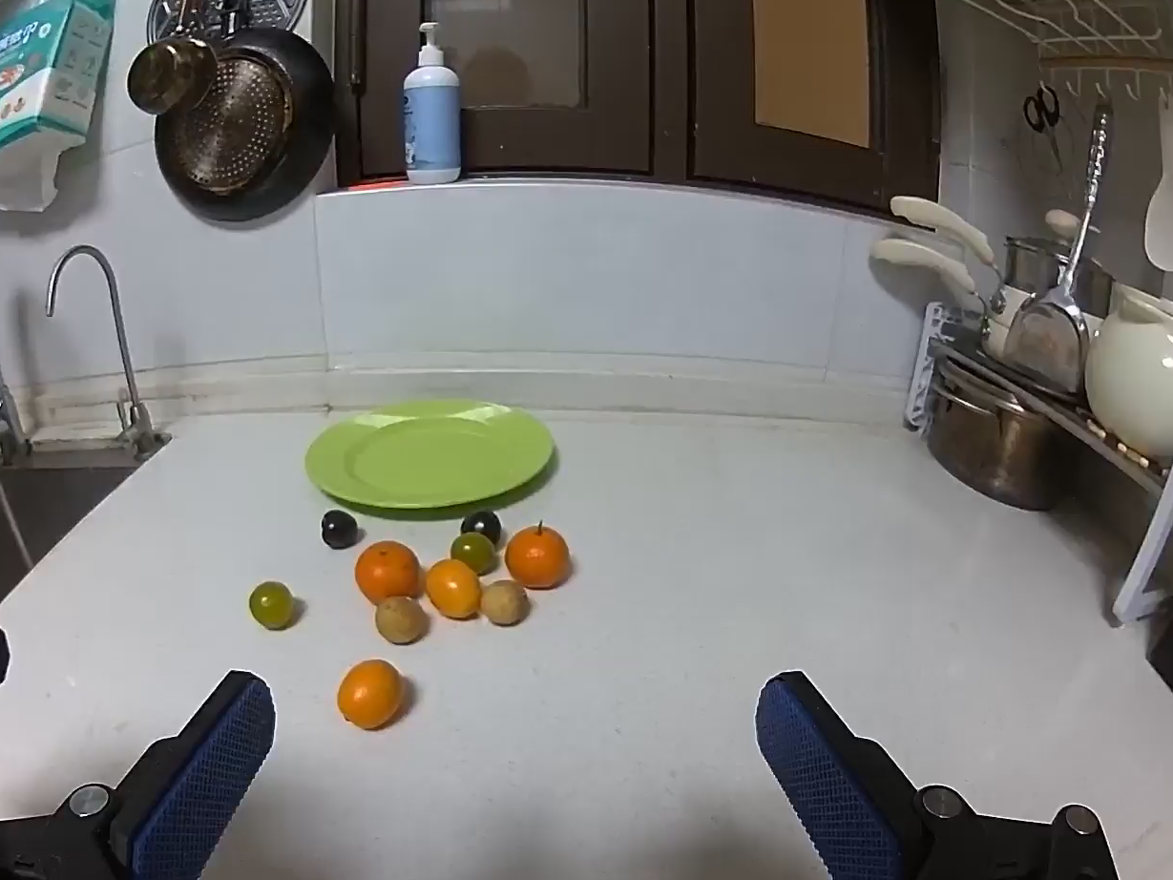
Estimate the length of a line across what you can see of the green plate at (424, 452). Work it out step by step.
True size ≈ 21.2 cm
Opposite edges: (306, 454), (552, 454)
Apparent size = 552 - 306 = 246 px
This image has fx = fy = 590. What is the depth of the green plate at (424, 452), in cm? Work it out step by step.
Distance = focal length * true size / apparent size = 590 * 21.2 / 246 = 50.8 cm
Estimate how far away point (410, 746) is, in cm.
25.6
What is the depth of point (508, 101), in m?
0.545
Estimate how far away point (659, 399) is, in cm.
61.6
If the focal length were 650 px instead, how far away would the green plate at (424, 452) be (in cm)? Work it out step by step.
Distance = focal length * true size / apparent size = 650 * 21.2 / 246 = 56.0 cm
